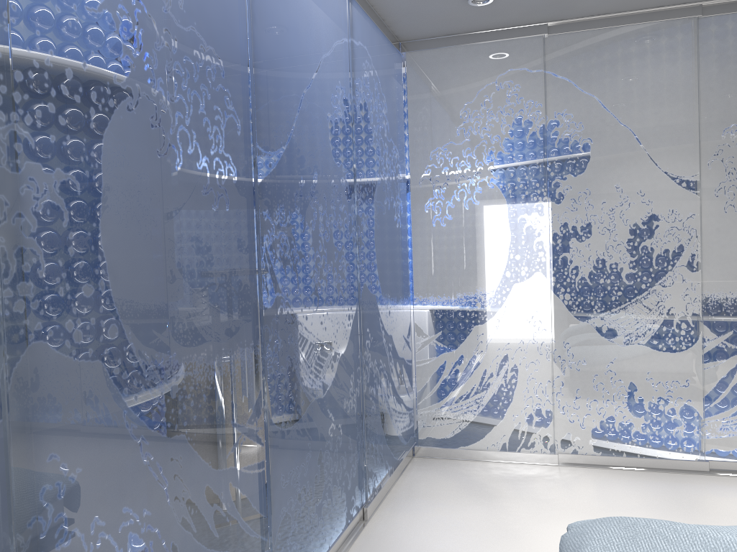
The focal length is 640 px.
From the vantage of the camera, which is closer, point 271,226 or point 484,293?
point 271,226

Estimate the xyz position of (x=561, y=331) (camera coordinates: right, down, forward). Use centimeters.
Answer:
(121, 35, 399)

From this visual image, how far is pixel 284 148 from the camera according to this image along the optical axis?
2456 mm

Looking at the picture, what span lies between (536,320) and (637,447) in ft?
3.19

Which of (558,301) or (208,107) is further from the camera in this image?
(558,301)

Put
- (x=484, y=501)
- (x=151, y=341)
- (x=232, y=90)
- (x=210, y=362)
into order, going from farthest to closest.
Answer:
(x=484, y=501), (x=232, y=90), (x=210, y=362), (x=151, y=341)

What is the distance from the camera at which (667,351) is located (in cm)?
381

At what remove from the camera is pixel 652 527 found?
76.1 inches

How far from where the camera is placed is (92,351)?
4.81 feet

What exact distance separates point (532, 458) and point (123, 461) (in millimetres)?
3057

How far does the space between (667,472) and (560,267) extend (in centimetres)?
138

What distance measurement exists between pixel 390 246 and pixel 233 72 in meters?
1.87

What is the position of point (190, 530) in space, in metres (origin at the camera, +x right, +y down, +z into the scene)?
(-0.51, 0.73, 1.83)

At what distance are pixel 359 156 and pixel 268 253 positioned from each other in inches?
45.9

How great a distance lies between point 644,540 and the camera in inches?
74.2

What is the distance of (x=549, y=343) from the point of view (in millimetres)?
3986

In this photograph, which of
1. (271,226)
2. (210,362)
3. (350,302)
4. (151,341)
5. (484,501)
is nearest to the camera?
(151,341)

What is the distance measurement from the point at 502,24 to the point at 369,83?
1.04 metres

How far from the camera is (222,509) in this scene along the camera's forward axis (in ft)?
6.57

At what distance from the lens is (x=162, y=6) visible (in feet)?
5.76

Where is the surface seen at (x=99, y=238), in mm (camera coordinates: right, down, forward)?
(-631, -89, 1498)

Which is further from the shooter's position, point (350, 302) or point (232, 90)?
point (350, 302)

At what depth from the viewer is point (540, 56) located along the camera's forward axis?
3.92 meters
